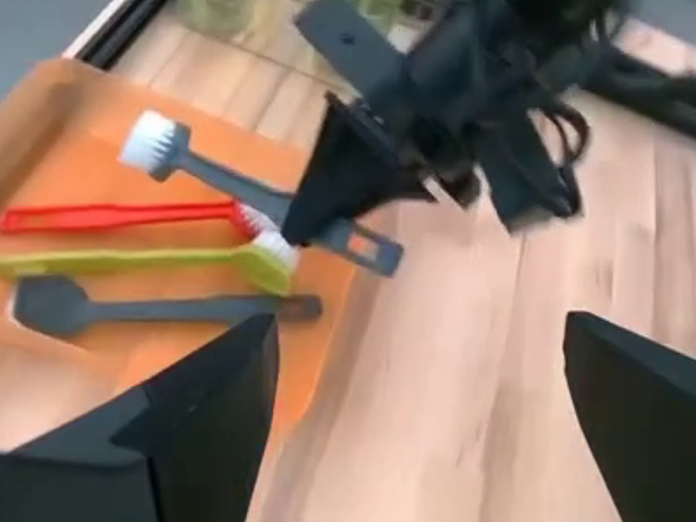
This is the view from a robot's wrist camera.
Which side edge of the image, left or right, would the red brush at pixel (115, 216) reach if pushed sideways along the longest route out?
right
Nudging the black brush at pixel (140, 309) sideways with fingers on its left side in the camera's view: toward the gripper or away from the gripper?
toward the gripper
What sign is the yellow-green brush at pixel (140, 260)'s horizontal offset from centre if leftward counts as positive, positive or negative?
positive
If the image is covered over from the top downward, is the black brush at pixel (140, 309) hidden before the red brush at pixel (115, 216)?
no
If you rotated this photo by 180 degrees, would the red brush at pixel (115, 216) be the lower of the two, compared with the black brush at pixel (140, 309)?
yes
